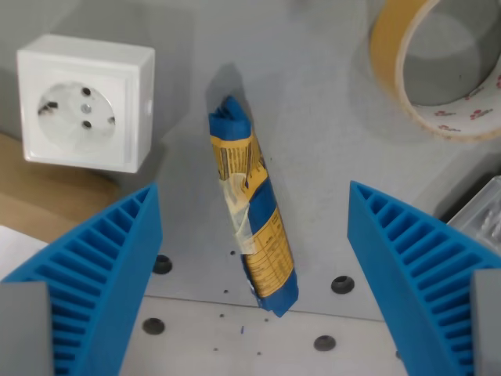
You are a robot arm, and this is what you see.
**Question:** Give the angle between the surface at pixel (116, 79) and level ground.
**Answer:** 6 deg

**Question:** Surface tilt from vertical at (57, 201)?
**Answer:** 4 deg

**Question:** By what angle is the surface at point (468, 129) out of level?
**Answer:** 84 deg

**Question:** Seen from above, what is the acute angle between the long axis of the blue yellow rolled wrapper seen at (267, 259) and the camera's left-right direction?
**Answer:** 74 deg

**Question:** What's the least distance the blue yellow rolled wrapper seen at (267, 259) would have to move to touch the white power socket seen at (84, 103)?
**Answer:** 0.034 m

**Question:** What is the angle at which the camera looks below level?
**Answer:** 63 deg

